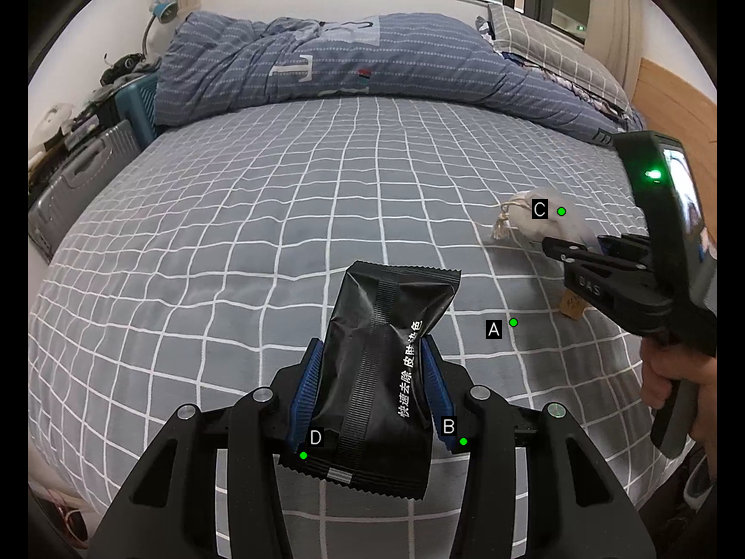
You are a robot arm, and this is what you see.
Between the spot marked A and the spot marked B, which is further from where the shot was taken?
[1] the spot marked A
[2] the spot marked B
[1]

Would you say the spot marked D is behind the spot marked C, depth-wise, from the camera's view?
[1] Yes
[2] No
[2]

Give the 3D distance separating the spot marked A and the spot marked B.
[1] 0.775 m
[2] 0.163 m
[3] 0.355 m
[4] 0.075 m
[2]

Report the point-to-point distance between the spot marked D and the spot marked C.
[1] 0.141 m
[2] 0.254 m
[2]

